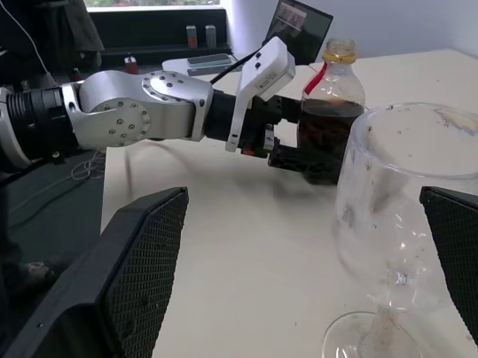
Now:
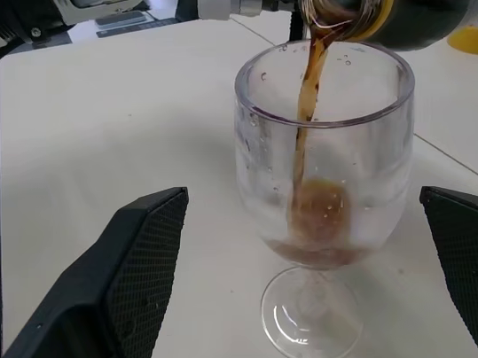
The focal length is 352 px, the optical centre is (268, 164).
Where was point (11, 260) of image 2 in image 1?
hidden
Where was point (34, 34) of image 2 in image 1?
moved
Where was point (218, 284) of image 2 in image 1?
[283, 314]
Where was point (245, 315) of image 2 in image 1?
[306, 349]
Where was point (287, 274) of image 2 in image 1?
[352, 317]
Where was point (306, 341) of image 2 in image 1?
out of view
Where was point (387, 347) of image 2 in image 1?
out of view
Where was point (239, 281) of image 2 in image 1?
[302, 315]
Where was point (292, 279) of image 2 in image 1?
[355, 322]
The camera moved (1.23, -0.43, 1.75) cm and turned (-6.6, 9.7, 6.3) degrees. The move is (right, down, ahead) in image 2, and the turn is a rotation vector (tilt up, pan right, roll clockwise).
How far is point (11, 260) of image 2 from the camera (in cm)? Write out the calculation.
In image 1: hidden, so can't triangulate
Estimated depth ≈ 26.3 cm
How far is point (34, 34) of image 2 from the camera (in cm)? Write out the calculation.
In image 1: it moved, so can't triangulate
Estimated depth ≈ 22.1 cm
